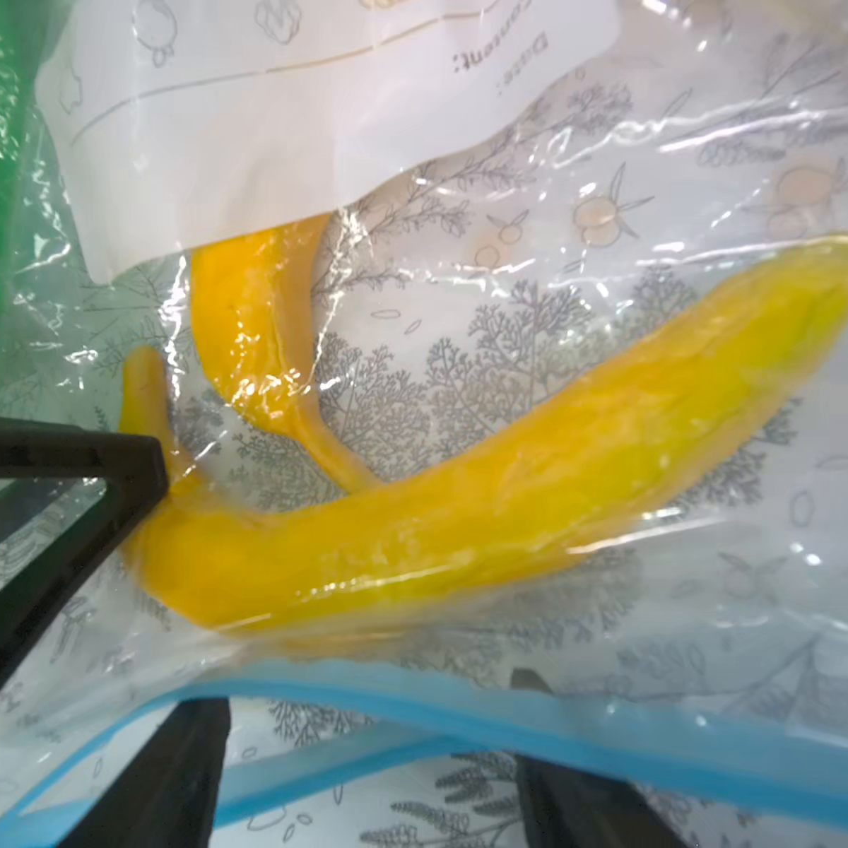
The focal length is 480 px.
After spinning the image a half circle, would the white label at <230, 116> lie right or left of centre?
right
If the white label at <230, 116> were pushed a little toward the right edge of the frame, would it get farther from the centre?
no
